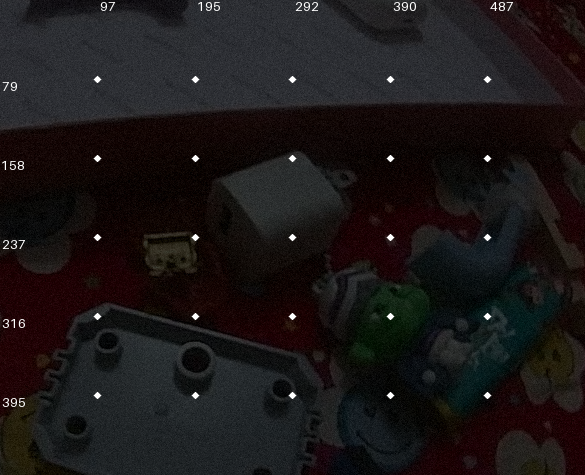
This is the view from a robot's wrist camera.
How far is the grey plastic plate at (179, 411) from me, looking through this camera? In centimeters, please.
12.0 cm.
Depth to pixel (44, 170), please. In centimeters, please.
13.8 cm.
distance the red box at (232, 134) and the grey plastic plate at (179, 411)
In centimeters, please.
8.0 cm.
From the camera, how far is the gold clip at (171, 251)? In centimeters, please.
13.5 cm.
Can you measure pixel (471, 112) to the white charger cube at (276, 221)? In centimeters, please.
9.6 cm.
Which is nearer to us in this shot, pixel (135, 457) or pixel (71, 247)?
Pixel (135, 457).
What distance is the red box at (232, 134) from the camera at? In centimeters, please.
15.3 cm.
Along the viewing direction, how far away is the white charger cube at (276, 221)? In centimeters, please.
13.6 cm.
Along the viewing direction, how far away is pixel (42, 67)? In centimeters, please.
18.3 cm.
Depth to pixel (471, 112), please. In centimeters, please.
18.5 cm.
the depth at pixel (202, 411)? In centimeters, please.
12.2 cm.
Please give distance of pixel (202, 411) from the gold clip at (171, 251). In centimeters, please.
4.2 cm.
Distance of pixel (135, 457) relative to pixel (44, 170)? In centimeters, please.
8.4 cm.
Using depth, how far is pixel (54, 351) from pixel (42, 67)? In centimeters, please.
11.9 cm.
